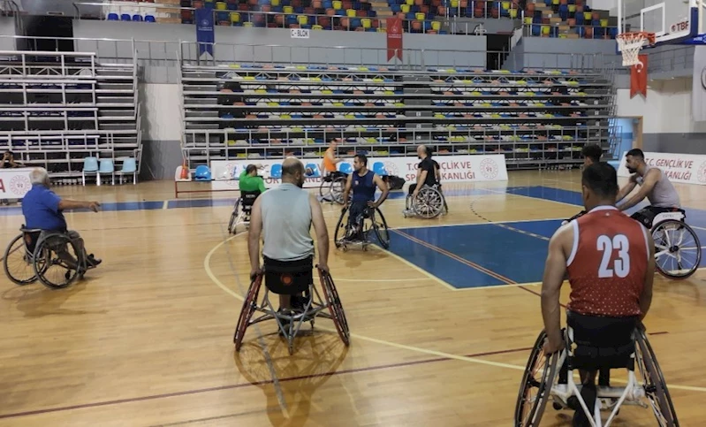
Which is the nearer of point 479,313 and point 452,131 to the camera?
point 479,313

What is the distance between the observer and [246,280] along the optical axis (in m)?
6.12

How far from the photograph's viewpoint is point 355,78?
1973 centimetres

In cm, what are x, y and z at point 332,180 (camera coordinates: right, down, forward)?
(-41, -66, 1162)

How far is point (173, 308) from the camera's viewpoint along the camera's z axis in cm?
518

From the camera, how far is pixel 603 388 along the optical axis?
8.26ft

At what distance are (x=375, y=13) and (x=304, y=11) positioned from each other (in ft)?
8.91

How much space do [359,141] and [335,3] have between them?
612 centimetres

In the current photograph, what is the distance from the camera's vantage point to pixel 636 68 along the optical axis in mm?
21312

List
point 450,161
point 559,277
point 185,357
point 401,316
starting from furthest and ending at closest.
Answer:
point 450,161, point 401,316, point 185,357, point 559,277

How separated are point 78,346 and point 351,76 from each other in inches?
652

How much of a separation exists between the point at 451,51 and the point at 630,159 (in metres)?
16.6

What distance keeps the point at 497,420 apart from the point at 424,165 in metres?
6.70

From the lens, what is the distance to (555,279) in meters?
2.41

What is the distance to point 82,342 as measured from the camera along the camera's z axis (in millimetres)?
4348

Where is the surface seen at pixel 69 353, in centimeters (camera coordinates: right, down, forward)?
(-205, 101, 414)

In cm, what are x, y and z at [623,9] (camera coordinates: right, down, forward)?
(689, -520, 1461)

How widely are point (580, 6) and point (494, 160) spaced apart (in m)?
11.2

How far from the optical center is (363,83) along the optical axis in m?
19.5

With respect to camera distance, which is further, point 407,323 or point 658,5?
point 658,5

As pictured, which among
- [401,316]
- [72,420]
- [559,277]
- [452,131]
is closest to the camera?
[559,277]

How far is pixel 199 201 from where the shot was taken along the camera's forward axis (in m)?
13.0

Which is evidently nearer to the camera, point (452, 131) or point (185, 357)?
point (185, 357)
